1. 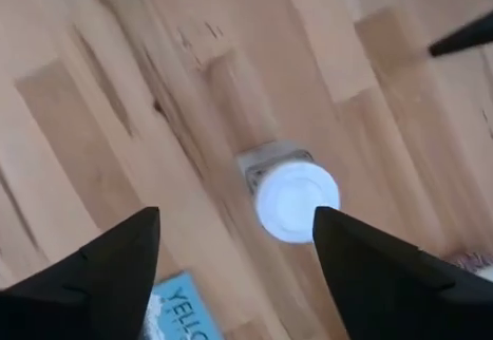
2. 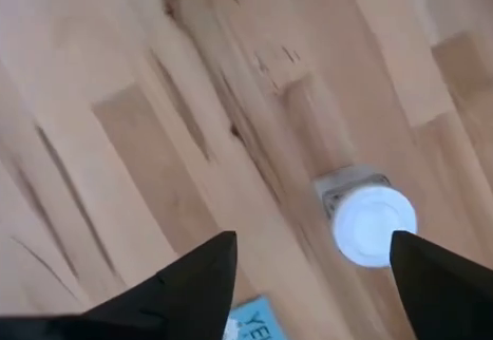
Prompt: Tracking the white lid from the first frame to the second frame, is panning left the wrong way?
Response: yes

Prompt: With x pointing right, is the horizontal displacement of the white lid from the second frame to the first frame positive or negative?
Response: negative

